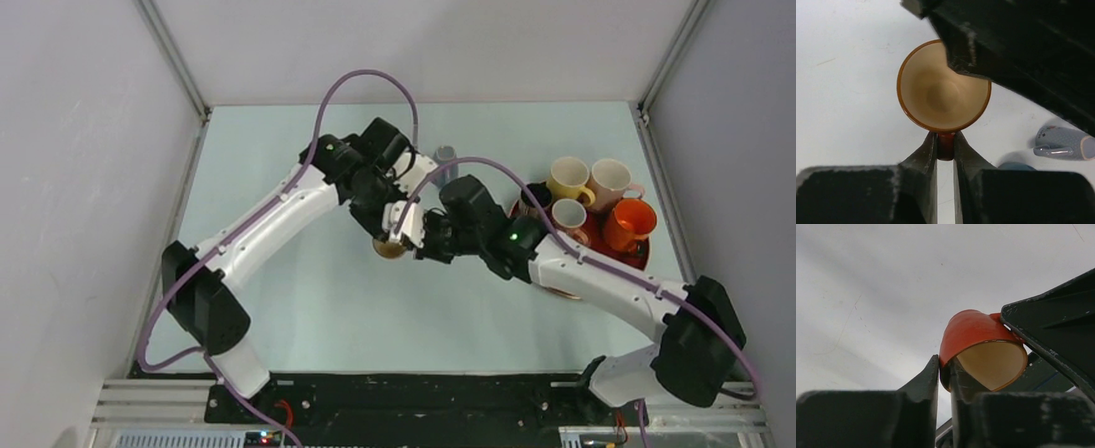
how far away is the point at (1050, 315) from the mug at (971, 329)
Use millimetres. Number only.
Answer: 47
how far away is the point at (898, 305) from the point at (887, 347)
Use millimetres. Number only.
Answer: 89
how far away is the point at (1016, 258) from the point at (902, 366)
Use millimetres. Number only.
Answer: 282
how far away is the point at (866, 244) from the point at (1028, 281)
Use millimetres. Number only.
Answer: 255
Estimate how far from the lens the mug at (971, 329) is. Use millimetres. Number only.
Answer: 122
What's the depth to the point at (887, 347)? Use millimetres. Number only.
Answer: 348
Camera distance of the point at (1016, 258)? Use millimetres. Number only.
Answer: 275
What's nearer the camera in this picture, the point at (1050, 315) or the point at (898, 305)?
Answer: point at (1050, 315)
